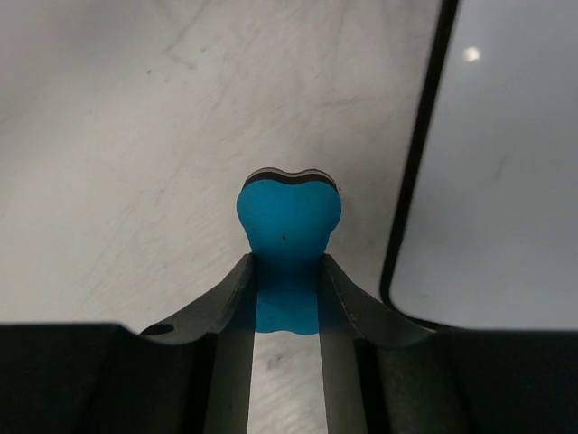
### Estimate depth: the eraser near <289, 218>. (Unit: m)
0.134 m.

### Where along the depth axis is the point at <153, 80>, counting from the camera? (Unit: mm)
251 mm.

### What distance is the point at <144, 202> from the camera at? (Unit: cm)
23.9 cm.

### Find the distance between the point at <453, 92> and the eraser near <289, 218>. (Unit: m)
0.073 m.

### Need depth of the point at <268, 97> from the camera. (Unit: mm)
232 mm.

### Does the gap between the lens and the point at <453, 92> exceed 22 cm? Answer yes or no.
No.

